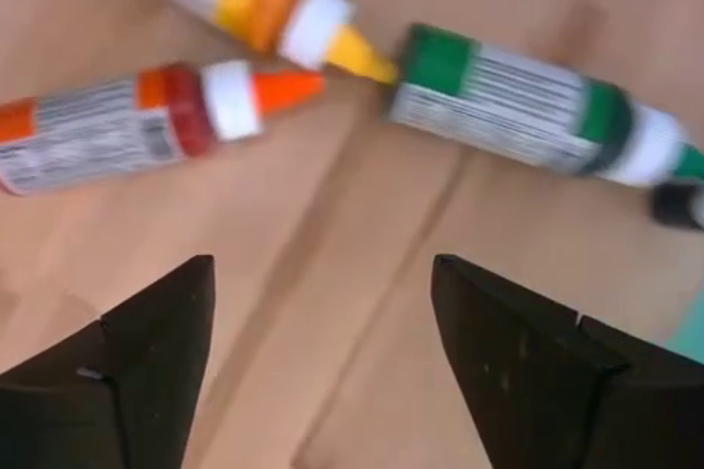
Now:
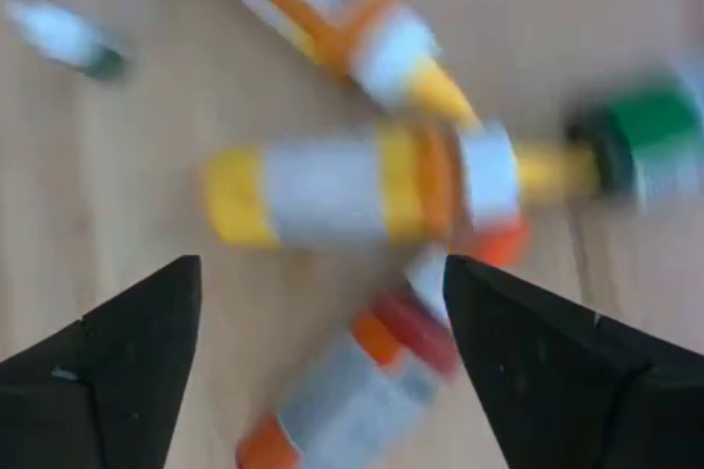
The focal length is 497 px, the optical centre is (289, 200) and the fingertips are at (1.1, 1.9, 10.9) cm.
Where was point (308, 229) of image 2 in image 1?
out of view
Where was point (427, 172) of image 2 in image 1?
out of view
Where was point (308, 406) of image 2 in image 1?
[66, 102]
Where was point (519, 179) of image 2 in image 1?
[332, 43]
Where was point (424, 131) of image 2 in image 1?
out of view
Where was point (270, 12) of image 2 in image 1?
out of view
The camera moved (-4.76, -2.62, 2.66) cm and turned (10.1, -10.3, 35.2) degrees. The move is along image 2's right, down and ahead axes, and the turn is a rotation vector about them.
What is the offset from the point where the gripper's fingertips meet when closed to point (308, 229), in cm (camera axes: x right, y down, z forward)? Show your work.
Same point in image 1: out of view, so can't triangulate
Depth by eye ≈ 15.1 cm
Right of the camera = (x - centre x) * depth / focal length = (308 - 289) * 15.1 / 497 = 0.6 cm
Down from the camera = (y - centre y) * depth / focal length = (229 - 200) * 15.1 / 497 = 0.9 cm
Offset = (right, down, depth) - fingertips = (0.6, 0.9, 15.1) - (1.1, 1.9, 10.9) = (-0.5, -1.0, 4.2) cm
Is that point where the fingertips would close? no
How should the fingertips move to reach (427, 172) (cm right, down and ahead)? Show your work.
Same point in image 1: out of view, so can't triangulate
Depth by eye ≈ 14.2 cm
Right of the camera = (x - centre x) * depth / focal length = (427 - 289) * 14.2 / 497 = 3.9 cm
Down from the camera = (y - centre y) * depth / focal length = (172 - 200) * 14.2 / 497 = -0.8 cm
Offset = (right, down, depth) - fingertips = (3.9, -0.8, 14.2) - (1.1, 1.9, 10.9) = (2.8, -2.7, 3.3) cm
Is that point where the fingertips would close? no
